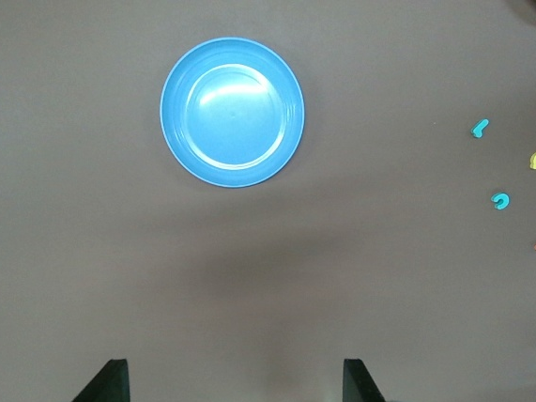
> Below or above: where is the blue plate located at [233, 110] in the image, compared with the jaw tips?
above
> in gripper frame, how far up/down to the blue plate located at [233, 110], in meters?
up 0.199
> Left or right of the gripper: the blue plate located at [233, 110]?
left
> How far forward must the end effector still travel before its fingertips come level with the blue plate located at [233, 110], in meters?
0.369
